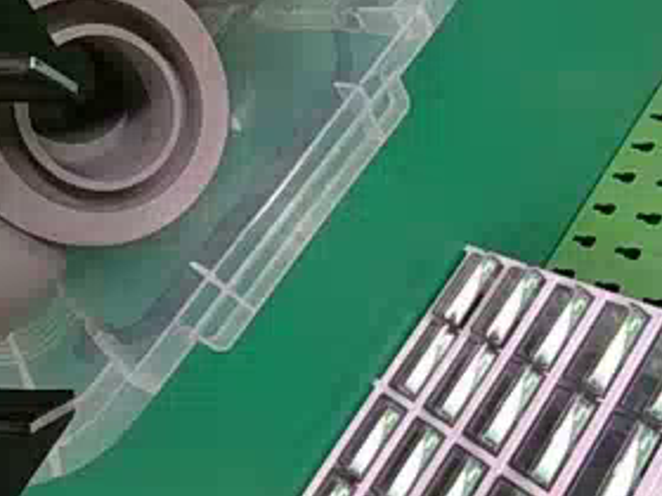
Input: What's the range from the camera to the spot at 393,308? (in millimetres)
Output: Around 477 millimetres.
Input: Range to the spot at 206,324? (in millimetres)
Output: Around 188 millimetres.
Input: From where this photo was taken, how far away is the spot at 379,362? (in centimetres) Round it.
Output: The depth is 48 centimetres.
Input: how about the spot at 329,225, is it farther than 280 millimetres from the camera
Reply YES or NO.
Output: YES
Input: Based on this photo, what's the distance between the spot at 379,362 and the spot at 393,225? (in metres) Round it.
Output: About 0.13 metres.
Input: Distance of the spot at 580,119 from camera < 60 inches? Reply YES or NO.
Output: YES
